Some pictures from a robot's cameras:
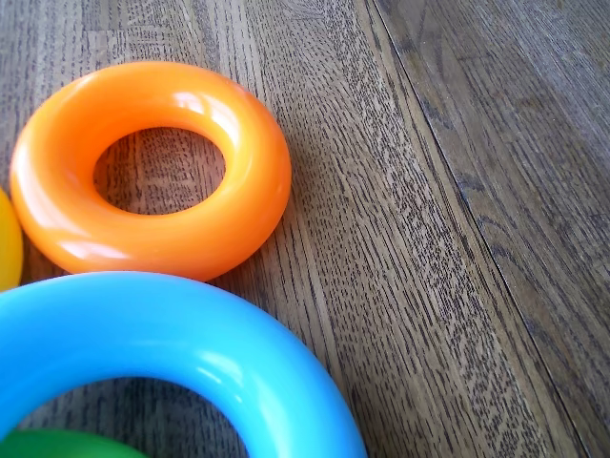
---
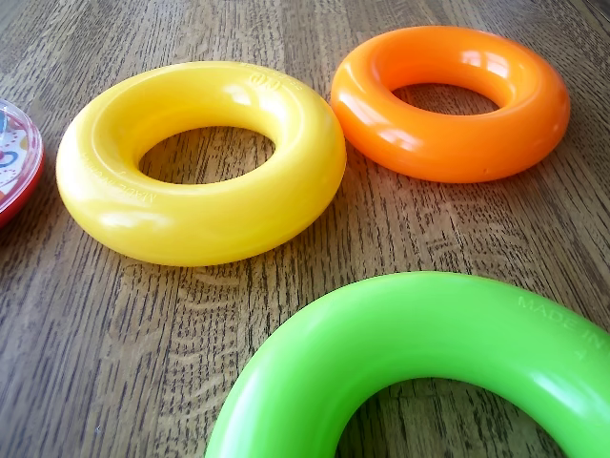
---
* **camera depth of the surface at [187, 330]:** 5 in
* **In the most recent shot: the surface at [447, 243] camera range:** 6 in
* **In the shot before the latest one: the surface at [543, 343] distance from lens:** 7 in
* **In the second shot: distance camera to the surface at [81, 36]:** 10 in
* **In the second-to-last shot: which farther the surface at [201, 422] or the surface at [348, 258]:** the surface at [348, 258]
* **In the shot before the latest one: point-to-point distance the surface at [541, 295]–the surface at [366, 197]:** 3 in
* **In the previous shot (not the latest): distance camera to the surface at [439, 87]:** 9 in
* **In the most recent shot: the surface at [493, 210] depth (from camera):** 7 in
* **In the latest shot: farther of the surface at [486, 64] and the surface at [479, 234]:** the surface at [486, 64]
